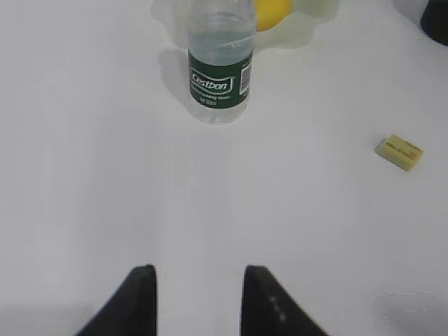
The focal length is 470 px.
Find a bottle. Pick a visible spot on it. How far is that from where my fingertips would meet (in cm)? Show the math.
Where the fingertips would meet: at (196, 297), depth ≈ 12.0 cm
Bottle: at (222, 10), depth ≈ 37.5 cm
Forward = object depth - fingertip depth = 37.5 - 12.0 = 25.5 cm
Right of the fingertips ≈ 2.5 cm
Down from the fingertips ≈ -16.3 cm
Straight-line distance = √(forward² + right² + down²) = √(25.5² + 2.5² + (-16.3)²) = 30.4 cm
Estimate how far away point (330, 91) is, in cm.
49.2
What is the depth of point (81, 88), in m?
0.504
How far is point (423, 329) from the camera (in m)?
0.344
